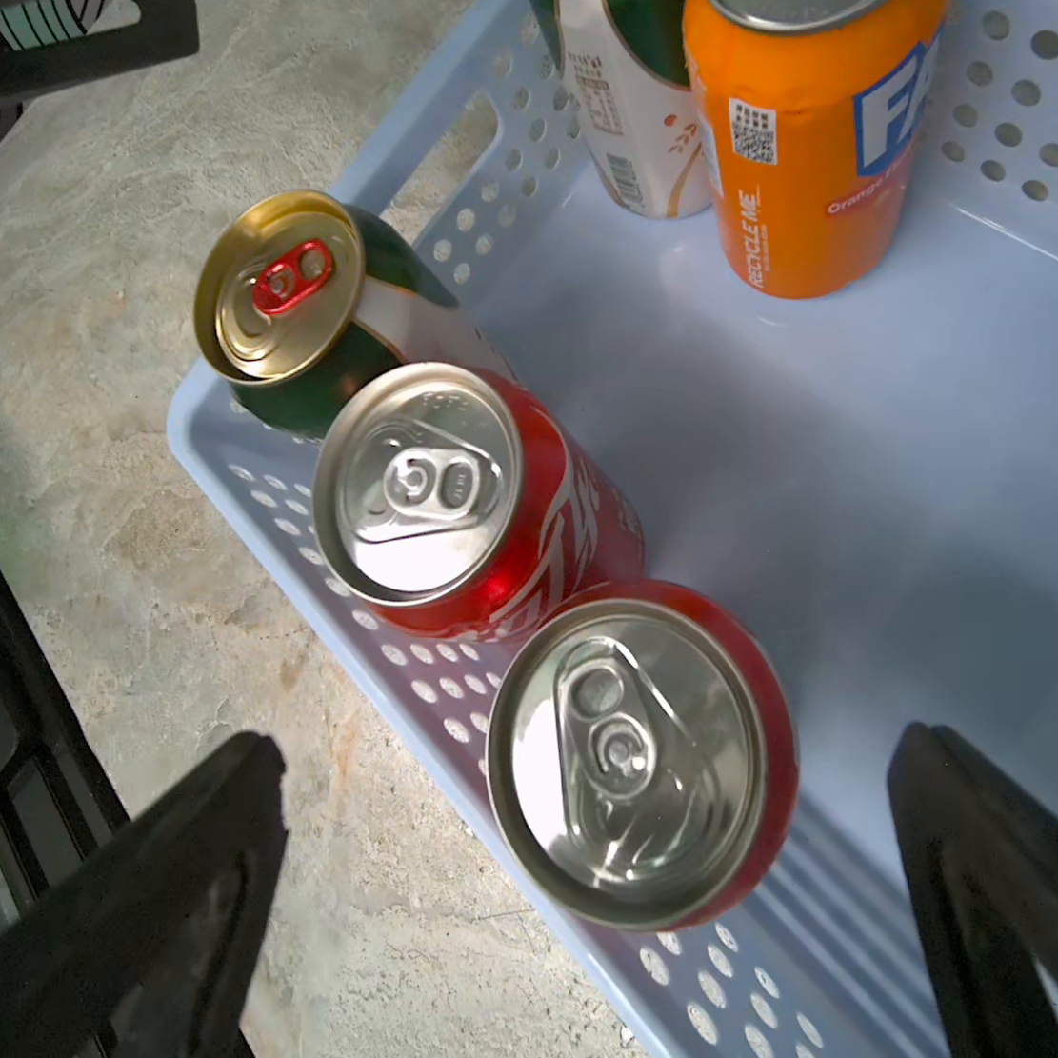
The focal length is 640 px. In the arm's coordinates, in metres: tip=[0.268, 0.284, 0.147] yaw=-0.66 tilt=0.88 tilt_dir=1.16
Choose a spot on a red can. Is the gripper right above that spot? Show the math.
Red can: pixel (638, 761)
Where the gripper would land: (620, 843)
Gap right in the picture ~ 0.004 m
Gap up in the picture ~ 0.013 m
Picture right, in the arm's axes = (cos(yaw), sin(yaw)) = (cos(-0.66), sin(-0.66)) = (0.790, -0.613)
Picture up, in the arm's axes = (-sin(yaw), cos(yaw)) = (0.613, 0.790)
Move = gap right * picture right + gap up * picture up = 0.004 * (0.790, -0.613) + 0.013 * (0.613, 0.790) = (0.011, 0.008) m
New position = tip + move = (0.268, 0.284) + (0.011, 0.008) = (0.279, 0.292) m
Distance to move = sqrt(0.011**2 + 0.008**2) = 0.014 m
Lined up (within 0.02 m)? 0.014 < 0.02, so yes
